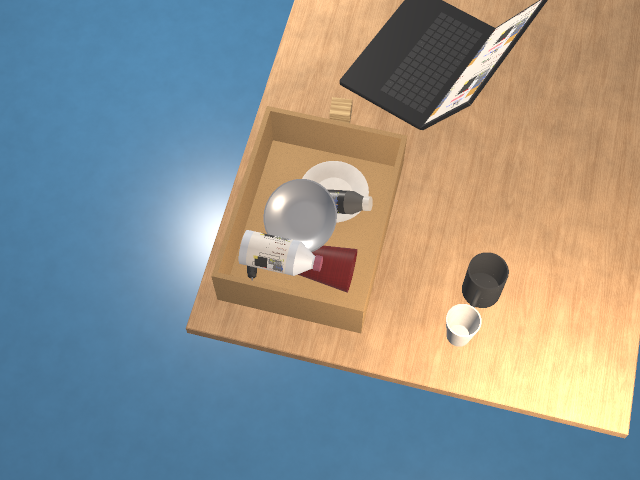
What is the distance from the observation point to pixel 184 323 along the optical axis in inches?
116.79

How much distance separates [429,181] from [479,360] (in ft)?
1.348

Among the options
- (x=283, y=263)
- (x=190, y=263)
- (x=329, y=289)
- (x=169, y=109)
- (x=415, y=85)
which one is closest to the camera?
(x=283, y=263)

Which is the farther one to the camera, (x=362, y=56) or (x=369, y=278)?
(x=362, y=56)

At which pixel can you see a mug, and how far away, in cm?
(486, 276), 201.7 cm

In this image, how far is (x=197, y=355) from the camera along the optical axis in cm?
292.3

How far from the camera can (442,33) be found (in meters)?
2.272

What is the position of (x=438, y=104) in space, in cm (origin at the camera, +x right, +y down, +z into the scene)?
(26.3, -30.1, 218.6)

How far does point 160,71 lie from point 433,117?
1.496 m

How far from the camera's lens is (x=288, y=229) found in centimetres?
198.7

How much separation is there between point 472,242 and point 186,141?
1.446m

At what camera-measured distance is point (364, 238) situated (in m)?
2.057

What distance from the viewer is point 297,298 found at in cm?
188.5

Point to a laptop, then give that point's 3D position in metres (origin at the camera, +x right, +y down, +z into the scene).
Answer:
(432,60), at (0.256, -0.408, 2.240)

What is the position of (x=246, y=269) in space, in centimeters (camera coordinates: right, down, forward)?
(-15.1, 6.1, 202.7)

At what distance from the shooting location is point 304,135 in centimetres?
210.9

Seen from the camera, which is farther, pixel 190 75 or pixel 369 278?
pixel 190 75

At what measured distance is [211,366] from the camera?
2.908 meters

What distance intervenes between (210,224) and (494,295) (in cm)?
136.9
